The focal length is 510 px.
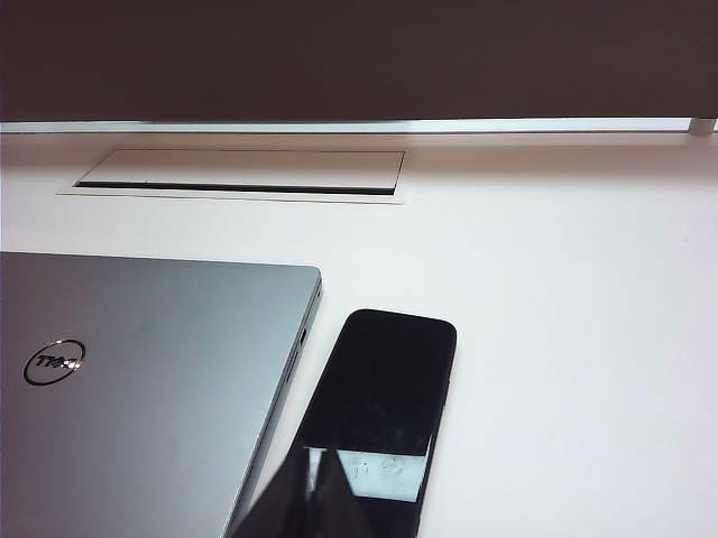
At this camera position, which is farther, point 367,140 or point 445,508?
point 367,140

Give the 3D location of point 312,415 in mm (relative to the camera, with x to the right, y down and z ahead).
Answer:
(-33, 91, 315)

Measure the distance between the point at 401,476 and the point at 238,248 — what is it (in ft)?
0.893

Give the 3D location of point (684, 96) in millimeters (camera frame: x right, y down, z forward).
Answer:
(335, -179, 536)

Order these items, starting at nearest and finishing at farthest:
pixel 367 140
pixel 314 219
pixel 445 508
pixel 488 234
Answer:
pixel 445 508
pixel 488 234
pixel 314 219
pixel 367 140

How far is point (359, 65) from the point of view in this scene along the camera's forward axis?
0.568 m

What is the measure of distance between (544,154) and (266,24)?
0.335m

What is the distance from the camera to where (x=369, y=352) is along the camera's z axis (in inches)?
13.79

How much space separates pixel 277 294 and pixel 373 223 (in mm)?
138

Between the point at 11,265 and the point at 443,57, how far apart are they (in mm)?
461

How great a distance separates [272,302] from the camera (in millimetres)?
384

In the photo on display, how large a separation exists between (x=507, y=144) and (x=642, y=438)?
0.381 m

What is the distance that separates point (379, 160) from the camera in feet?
1.923

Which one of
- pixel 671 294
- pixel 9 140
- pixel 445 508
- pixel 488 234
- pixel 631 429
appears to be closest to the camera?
pixel 445 508

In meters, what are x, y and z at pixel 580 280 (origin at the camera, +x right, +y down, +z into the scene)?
(0.170, 0.011, 0.405)

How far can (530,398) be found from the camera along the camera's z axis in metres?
0.325

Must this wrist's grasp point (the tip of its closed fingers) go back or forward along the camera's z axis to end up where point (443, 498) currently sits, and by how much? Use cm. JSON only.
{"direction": "forward", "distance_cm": 18.4}

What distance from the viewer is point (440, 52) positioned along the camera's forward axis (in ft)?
1.782

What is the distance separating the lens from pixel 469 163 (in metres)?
0.566

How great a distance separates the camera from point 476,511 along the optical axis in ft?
0.895

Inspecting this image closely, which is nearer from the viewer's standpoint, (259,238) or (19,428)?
(19,428)

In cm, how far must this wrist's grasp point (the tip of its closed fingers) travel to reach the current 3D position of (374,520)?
19.3

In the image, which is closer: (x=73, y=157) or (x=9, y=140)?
(x=73, y=157)

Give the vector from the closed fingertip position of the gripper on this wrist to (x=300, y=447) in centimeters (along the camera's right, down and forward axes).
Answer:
(-2.9, 6.8, 20.3)

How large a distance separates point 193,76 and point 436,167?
0.312 m

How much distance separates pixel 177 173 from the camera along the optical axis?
0.600 m

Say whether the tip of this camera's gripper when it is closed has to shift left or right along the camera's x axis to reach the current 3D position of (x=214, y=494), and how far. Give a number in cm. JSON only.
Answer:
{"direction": "left", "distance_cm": 7.1}
